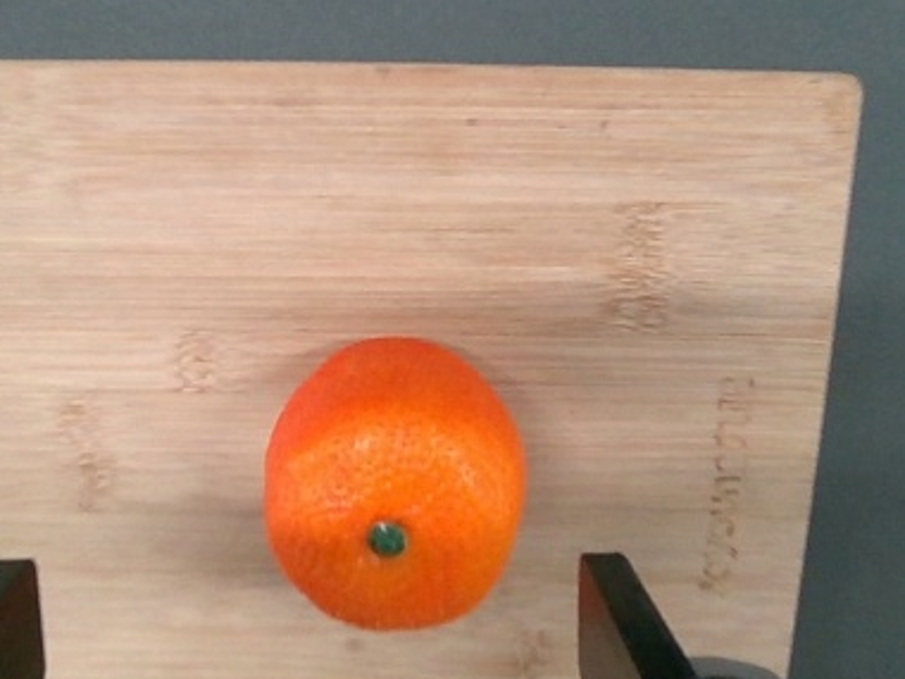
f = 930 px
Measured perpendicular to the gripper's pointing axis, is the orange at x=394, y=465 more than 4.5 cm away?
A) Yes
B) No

B)

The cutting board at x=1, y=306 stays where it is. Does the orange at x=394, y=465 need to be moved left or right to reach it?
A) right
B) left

B)

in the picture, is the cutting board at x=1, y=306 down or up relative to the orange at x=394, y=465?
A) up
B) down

A)

